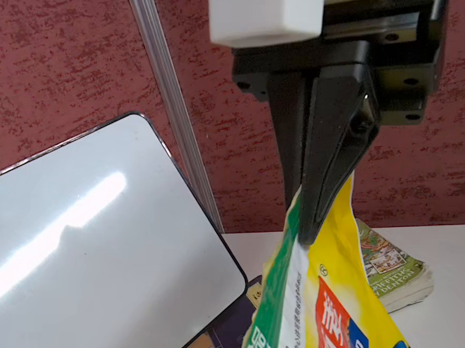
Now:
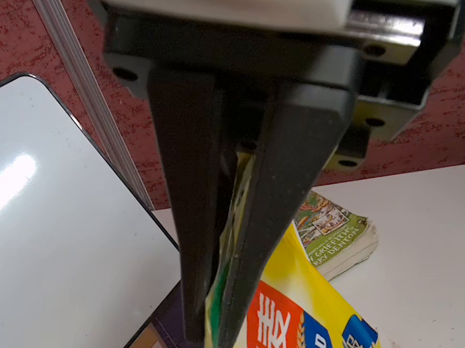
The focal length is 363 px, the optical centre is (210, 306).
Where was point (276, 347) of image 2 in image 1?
moved
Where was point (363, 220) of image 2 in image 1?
[420, 264]
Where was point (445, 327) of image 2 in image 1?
out of view
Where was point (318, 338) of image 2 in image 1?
moved
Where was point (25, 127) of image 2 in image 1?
[128, 154]
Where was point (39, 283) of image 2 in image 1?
[121, 282]
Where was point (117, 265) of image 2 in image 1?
[185, 276]
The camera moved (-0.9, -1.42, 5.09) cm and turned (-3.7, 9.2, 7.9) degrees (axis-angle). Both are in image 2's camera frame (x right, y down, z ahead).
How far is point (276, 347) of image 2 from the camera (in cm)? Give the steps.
In image 1: it moved, so can't triangulate
Depth ≈ 17.3 cm
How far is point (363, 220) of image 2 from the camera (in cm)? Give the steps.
In image 1: (420, 264)
Lens distortion: small, but non-square pixels can throw off triangulation
Depth ≈ 47.1 cm
